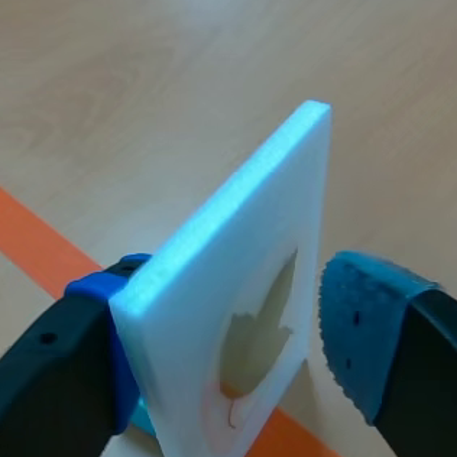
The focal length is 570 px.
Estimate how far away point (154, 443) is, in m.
0.16
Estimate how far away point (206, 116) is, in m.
0.26
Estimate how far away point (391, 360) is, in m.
0.12
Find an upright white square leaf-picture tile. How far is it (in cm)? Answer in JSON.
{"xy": [233, 206], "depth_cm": 10.6}
